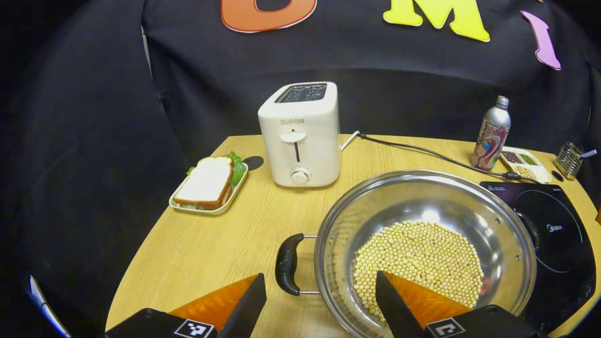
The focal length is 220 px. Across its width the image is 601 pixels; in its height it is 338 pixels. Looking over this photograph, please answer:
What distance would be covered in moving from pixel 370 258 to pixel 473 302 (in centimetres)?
15.4

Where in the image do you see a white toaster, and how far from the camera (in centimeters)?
(301, 132), 30.4 centimeters

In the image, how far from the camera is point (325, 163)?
33.9 cm

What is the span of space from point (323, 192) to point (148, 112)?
643 mm

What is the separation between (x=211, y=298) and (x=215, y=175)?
303mm

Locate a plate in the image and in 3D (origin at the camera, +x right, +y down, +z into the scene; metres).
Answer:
(228,203), at (-0.121, 0.063, 0.343)

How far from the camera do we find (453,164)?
15.14 inches

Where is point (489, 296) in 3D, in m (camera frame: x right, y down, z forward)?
(0.222, 0.170, 0.140)

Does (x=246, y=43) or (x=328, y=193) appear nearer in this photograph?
(x=328, y=193)

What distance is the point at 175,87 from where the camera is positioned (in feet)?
1.883

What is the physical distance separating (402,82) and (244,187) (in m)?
0.506

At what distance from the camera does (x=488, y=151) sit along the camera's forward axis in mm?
320

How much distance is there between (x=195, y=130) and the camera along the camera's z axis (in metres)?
0.666

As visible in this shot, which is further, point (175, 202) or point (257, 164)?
point (257, 164)

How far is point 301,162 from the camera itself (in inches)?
13.16

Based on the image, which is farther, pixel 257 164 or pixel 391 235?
pixel 257 164

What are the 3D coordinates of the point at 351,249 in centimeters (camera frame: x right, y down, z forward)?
(6.0, 10.9, 23.8)

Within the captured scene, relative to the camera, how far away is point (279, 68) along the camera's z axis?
1.783 feet

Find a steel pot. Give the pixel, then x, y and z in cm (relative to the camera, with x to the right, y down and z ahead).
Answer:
(408, 200), at (14.6, 4.8, 26.8)

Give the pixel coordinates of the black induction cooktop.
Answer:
(554, 231)

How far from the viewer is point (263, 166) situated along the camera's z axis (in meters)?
0.444
